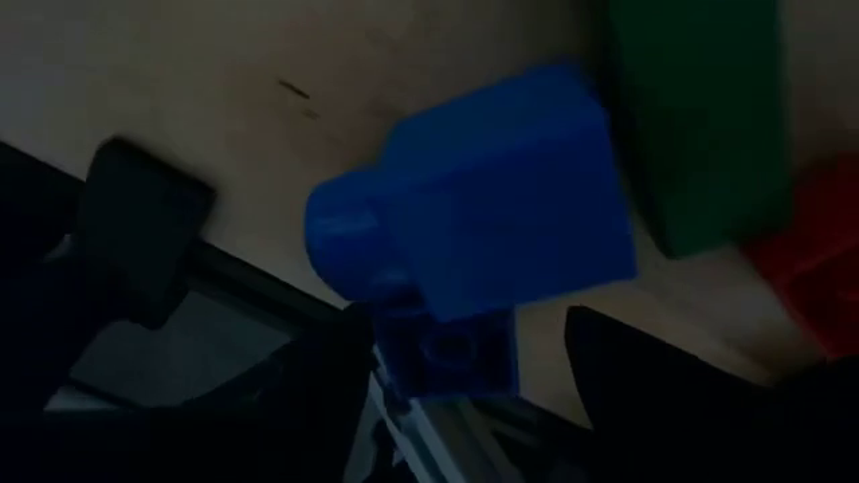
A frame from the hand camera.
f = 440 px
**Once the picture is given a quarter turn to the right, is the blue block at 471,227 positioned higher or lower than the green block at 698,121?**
higher

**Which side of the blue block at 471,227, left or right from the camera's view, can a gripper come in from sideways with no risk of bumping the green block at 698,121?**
left

